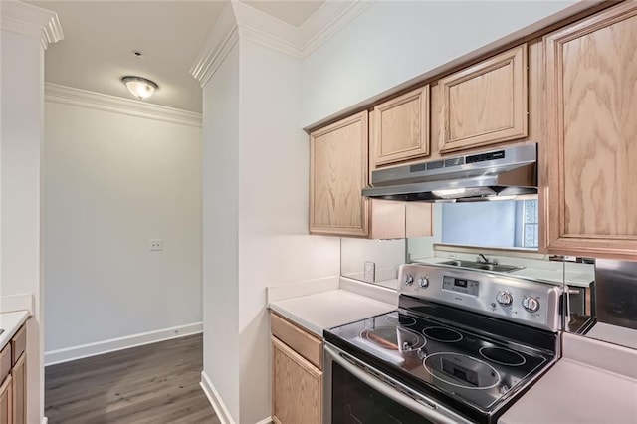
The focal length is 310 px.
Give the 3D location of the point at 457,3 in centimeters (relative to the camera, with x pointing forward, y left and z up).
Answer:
(124, -56, 84)

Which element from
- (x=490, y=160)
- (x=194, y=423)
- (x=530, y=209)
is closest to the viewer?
(x=490, y=160)

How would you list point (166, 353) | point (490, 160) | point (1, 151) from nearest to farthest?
point (490, 160) < point (1, 151) < point (166, 353)

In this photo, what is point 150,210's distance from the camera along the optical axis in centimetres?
348

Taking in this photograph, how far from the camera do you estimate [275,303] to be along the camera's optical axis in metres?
1.97

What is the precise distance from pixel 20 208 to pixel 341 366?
2058 millimetres

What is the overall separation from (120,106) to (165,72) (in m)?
0.98

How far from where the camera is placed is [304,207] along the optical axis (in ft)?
7.18

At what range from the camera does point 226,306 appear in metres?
2.10

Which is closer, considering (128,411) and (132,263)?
(128,411)

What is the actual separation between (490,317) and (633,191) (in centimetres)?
73

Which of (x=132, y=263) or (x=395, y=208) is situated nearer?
(x=395, y=208)

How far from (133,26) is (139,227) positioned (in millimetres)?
2113

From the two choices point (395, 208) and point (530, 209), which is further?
point (395, 208)

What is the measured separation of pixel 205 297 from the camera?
2.51 m

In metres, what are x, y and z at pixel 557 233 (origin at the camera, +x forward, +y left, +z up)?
(1.04, -0.81, -0.07)

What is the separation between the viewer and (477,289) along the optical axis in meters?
1.42

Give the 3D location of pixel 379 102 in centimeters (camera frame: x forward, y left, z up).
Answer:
(167, -33, 60)

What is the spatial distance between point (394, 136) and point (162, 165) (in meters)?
2.94

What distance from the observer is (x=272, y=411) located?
2.00m

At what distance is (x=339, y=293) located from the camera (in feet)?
7.23

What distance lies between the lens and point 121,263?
3.31 metres

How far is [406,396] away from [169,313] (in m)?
3.29
